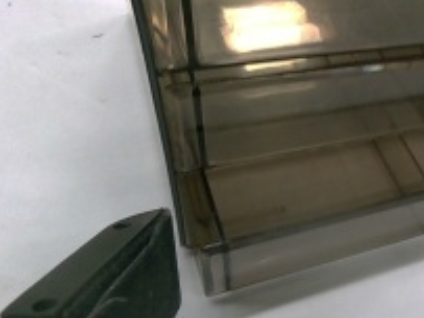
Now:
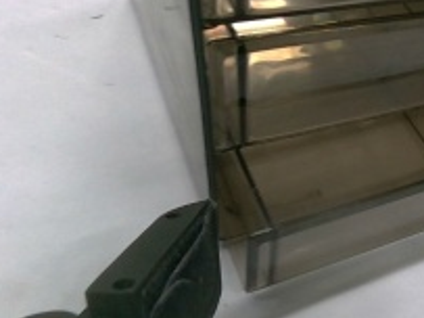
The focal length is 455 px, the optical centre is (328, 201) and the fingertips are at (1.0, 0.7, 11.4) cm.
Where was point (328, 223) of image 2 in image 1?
[278, 239]
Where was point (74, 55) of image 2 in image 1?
[73, 71]
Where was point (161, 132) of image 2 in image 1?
[146, 146]
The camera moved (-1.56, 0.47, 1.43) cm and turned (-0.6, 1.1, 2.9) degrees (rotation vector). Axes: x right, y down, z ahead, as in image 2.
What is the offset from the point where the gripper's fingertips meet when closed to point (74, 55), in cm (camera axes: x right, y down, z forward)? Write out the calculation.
Same point in image 1: (73, 71)
Lens distortion: small
Without the rotation = (73, 71) rotated by (0.6, -1.1, -2.9) degrees = (54, 78)
Disparity in y = 78 - 55 = 23 px
Pixels from centre = 78 - 201 = -123 px
Depth = (focal length · move down - pixels from centre · move ahead) / disparity = (455 · 0.47 - (-123) · 1.43) / 23 = (213.85 - (-175.89)) / 23 = 389.74 / 23 = 16.9 cm
Right of the camera = (x - centre x) · depth / focal length = (74 - 328) · 16.9 / 455 = -9.4 cm
Down from the camera = (y - centre y) · depth / focal length = (55 - 201) · 16.9 / 455 = -5.4 cm
From the fingertips = (right, down, depth) - fingertips = (-9.4, -5.4, 16.9) - (1.0, 0.7, 11.4) = (-10.4, -6.1, 5.5) cm
Between the fingers? no
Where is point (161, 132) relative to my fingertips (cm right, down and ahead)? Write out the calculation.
Same point in image 1: (146, 146)
Lens distortion: small
Without the rotation = (146, 146) rotated by (0.6, -1.1, -2.9) degrees = (133, 150)
Disparity in x = 133 - 161 = -28 px
Pixels from centre = 133 - 328 = -195 px
Depth = (focal length · move right - pixels from centre · move ahead) / disparity = (455 · (-1.56) - (-195) · 1.43) / (-28) = (-709.8 - (-278.85)) / (-28) = -430.95 / (-28) = 15.4 cm
Right of the camera = (x - centre x) · depth / focal length = (161 - 328) · 15.4 / 455 = -5.7 cm
Down from the camera = (y - centre y) · depth / focal length = (132 - 201) · 15.4 / 455 = -2.3 cm
From the fingertips = (right, down, depth) - fingertips = (-5.7, -2.3, 15.4) - (1.0, 0.7, 11.4) = (-6.7, -3.0, 4.0) cm
Between the fingers? no
